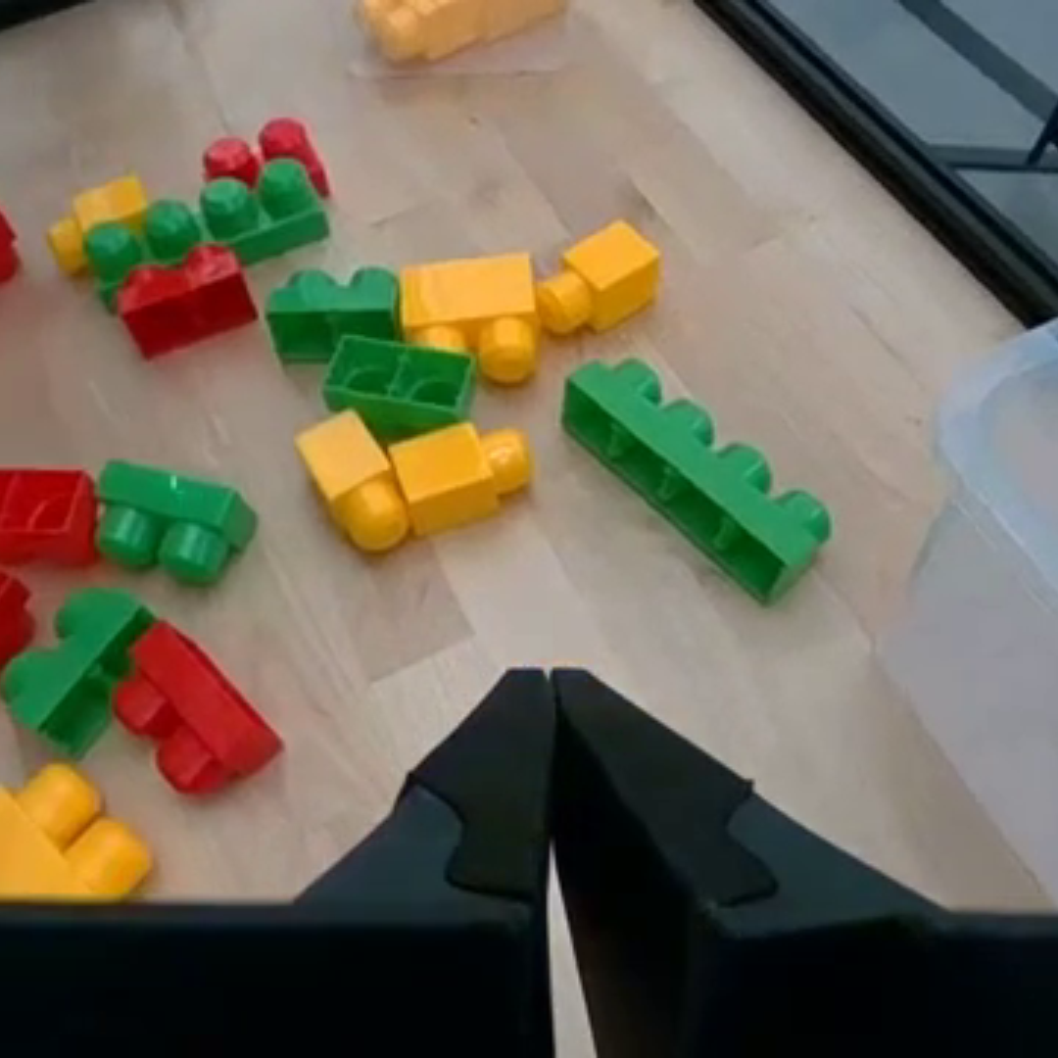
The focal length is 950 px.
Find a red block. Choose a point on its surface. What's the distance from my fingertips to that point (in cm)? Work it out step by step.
Where the fingertips would meet: pixel (554, 696), depth: about 10.9 cm
Red block: pixel (180, 706), depth: about 35.8 cm
Forward = object depth - fingertip depth = 35.8 - 10.9 = 24.9 cm
Right of the fingertips: about -11.7 cm
Down from the fingertips: about 4.7 cm
Total distance = sqrt(forward^2 + right^2 + down^2) = sqrt(24.9^2 + (-11.7)^2 + 4.7^2) = 27.9 cm
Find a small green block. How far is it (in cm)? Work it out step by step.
Position in the image: (63, 677)
Edge pixels: (34, 728), (128, 597)
Size in pixels = sqrt((128 - 34)^2 + (728 - 597)^2) = 161 px
True size: about 6.0 cm
Depth = focal length * true size / size in pixels = 950 * 6.0 / 161 = 35.4 cm
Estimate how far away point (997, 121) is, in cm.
171.0
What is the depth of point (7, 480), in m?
0.411
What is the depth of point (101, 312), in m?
0.507
